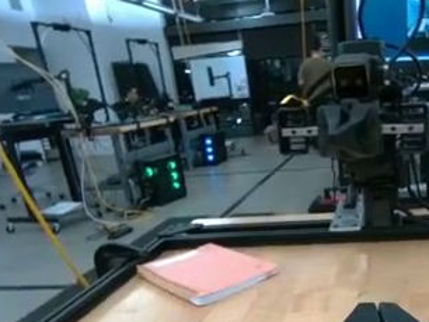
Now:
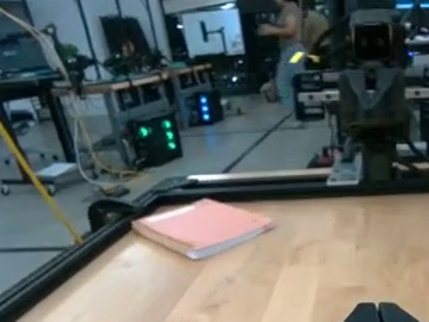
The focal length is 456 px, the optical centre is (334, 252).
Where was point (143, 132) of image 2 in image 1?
[149, 172]
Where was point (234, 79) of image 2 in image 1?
[239, 121]
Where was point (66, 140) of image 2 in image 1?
[73, 179]
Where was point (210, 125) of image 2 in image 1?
[215, 165]
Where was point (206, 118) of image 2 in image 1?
[211, 158]
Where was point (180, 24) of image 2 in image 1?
[187, 69]
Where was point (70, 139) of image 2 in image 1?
[77, 178]
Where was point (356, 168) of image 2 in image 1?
[358, 214]
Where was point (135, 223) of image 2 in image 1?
[140, 267]
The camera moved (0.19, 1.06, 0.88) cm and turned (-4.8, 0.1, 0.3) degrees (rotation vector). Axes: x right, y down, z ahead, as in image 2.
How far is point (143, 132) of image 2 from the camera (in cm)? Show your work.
In image 1: (149, 172)
Lens distortion: small
Corrected for the turn = (149, 172) rotated by (4.8, -0.1, -0.3) degrees = (144, 133)
Parallax in x = 144 − 143 = 1 px, too small to triangulate
Depth ≈ 430.7 cm
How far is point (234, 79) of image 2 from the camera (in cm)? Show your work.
In image 1: (239, 121)
Lens distortion: small
Corrected for the turn = (239, 121) rotated by (4.8, -0.1, -0.3) degrees = (235, 79)
Parallax in x = 235 − 234 = 1 px, too small to triangulate
Depth ≈ 504.5 cm
